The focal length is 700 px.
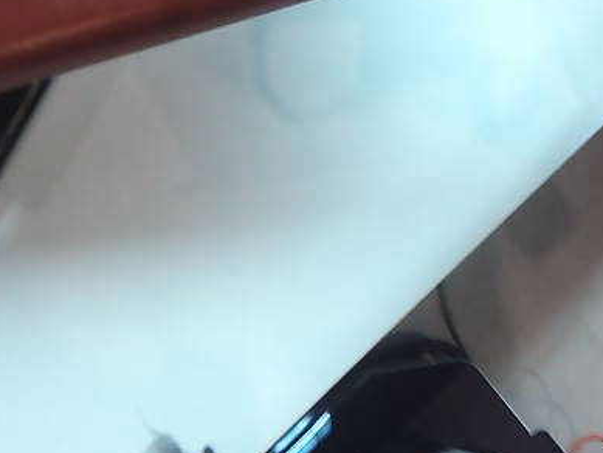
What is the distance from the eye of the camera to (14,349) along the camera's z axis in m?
0.305

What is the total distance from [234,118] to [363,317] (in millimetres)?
116

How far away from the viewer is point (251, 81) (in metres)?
0.342

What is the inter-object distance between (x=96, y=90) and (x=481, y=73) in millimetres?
200

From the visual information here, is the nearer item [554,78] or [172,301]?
[172,301]

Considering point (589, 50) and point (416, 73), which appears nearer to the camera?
point (416, 73)

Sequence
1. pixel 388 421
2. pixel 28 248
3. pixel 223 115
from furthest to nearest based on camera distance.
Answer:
pixel 388 421
pixel 223 115
pixel 28 248

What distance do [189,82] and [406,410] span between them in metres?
0.781

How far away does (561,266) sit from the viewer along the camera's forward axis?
1.229 m

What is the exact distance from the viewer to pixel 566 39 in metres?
0.395

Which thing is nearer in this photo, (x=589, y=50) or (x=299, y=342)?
(x=299, y=342)

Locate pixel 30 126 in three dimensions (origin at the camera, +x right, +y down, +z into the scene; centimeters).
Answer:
(-12.3, -4.5, 31.0)

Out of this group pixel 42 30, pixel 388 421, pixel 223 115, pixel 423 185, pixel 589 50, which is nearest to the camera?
pixel 42 30

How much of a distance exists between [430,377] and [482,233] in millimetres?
695

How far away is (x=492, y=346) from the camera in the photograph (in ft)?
3.877

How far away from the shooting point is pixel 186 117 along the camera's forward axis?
0.332 m

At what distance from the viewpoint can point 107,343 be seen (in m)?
0.316

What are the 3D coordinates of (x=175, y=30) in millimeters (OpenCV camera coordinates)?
(-34, -53, 188)

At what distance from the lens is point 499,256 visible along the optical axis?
47.18 inches

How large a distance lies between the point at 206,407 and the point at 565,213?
104.1 centimetres

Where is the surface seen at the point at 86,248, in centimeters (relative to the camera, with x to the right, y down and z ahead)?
(-9.8, 1.0, 31.5)

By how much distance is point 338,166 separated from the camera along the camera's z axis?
35.3cm

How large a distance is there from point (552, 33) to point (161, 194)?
23.2 cm
